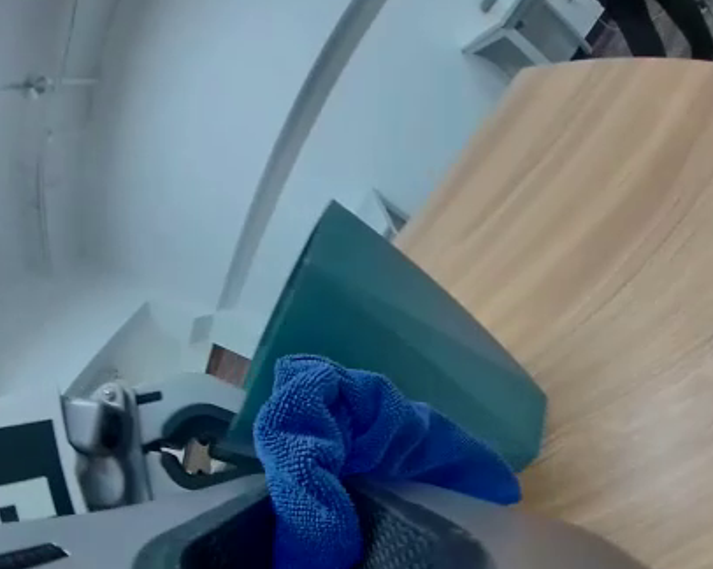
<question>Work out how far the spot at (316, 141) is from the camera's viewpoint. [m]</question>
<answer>It's about 1.902 meters away.</answer>
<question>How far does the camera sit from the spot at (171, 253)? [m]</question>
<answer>Roughly 2.116 meters from the viewpoint.</answer>
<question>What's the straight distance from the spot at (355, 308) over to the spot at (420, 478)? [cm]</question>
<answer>Roughly 9.1 centimeters in a straight line.</answer>
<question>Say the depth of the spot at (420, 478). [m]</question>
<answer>Its depth is about 0.104 meters.</answer>
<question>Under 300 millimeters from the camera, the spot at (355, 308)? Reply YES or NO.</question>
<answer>YES.</answer>
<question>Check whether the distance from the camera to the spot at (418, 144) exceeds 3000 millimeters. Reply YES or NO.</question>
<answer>NO.</answer>
